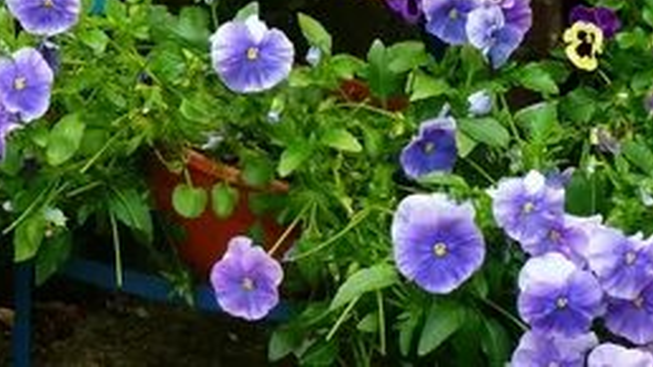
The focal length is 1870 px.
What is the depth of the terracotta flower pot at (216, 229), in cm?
233.4
